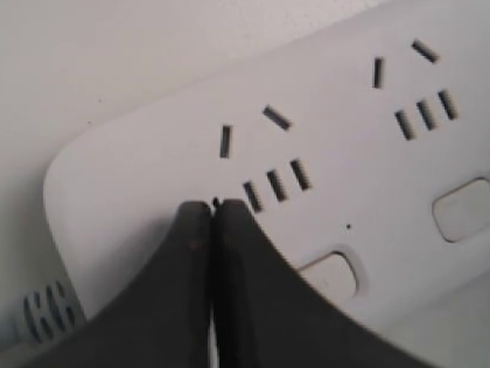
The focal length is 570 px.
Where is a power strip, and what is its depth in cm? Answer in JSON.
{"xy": [398, 146], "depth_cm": 14.1}
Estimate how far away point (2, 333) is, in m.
0.135
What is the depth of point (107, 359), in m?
0.062
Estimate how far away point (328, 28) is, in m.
0.145
